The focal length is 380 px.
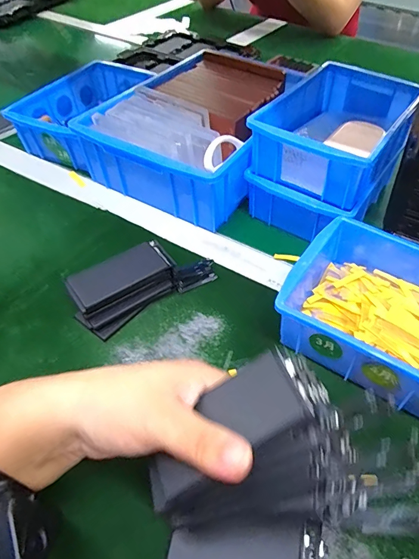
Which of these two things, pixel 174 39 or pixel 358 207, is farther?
pixel 174 39

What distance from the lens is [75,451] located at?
225mm

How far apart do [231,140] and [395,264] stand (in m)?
0.234

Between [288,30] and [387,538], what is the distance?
102.6 centimetres

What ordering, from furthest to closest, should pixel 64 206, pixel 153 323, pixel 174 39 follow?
pixel 174 39 > pixel 64 206 > pixel 153 323

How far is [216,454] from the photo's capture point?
180 mm

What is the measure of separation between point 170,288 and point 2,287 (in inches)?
6.61

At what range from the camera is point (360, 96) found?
47.8 cm

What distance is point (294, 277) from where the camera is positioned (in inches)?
12.48

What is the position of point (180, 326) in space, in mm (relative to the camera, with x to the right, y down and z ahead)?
(-25, 45, 367)

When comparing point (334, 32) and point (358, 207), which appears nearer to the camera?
point (358, 207)

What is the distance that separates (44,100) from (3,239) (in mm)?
249

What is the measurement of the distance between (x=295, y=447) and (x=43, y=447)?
5.25 inches

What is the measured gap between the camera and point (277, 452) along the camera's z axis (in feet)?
0.626

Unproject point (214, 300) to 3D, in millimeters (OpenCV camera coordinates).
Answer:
(7, 22, 393)

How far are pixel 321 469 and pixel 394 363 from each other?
0.367 feet

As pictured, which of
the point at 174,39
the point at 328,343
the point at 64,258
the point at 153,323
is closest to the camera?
the point at 328,343

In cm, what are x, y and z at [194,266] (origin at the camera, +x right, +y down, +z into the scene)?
(-1.3, -1.3, 39.5)

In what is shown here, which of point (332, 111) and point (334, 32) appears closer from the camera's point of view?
point (332, 111)

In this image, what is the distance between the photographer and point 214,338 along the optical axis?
0.356 m

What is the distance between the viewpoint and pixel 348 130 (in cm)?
42.3

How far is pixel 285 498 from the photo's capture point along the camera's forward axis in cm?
19.6

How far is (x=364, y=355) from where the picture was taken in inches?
11.04
